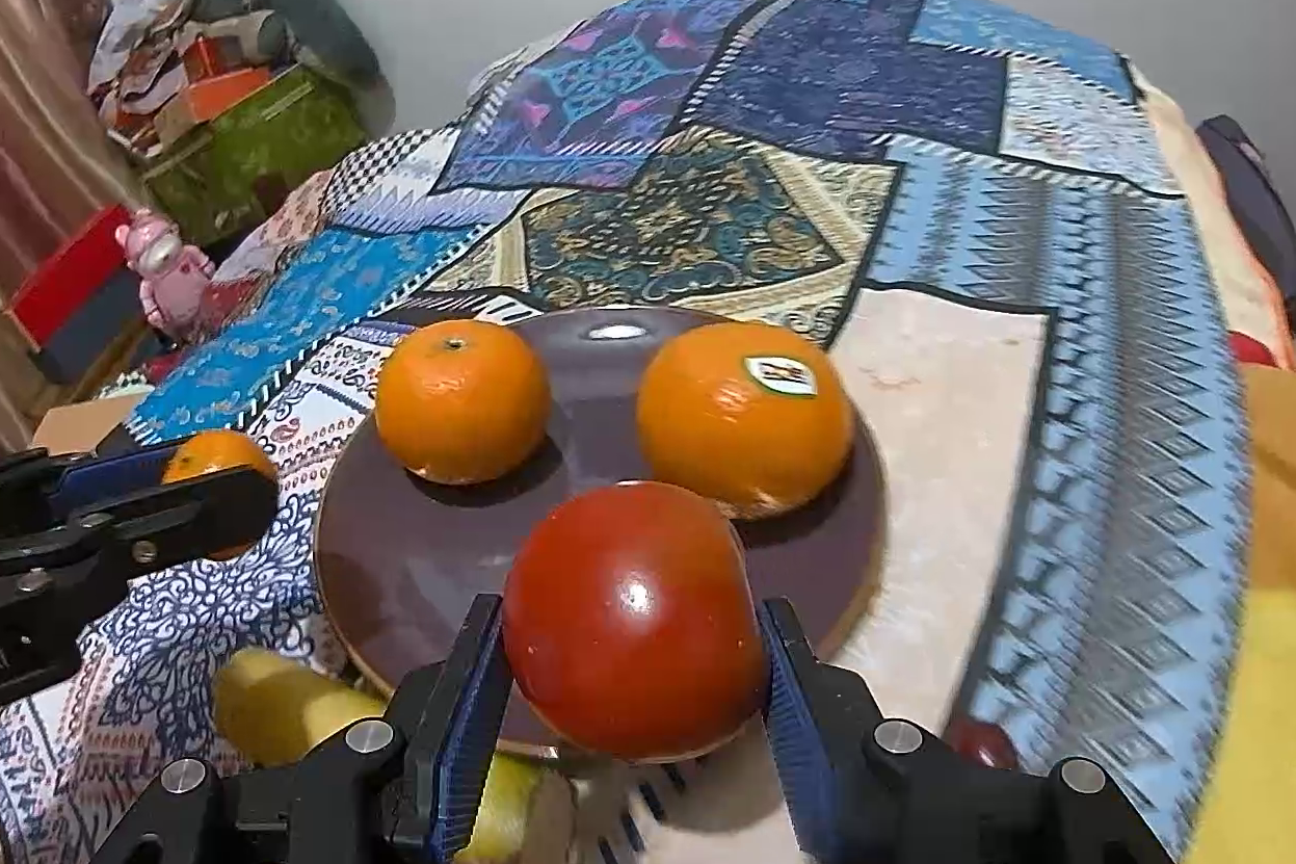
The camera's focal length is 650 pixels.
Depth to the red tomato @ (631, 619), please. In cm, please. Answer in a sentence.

The z-distance from the camera to the red tomato @ (631, 619) is 8.9 centimeters.

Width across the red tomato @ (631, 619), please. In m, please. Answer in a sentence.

The width of the red tomato @ (631, 619) is 0.041 meters.

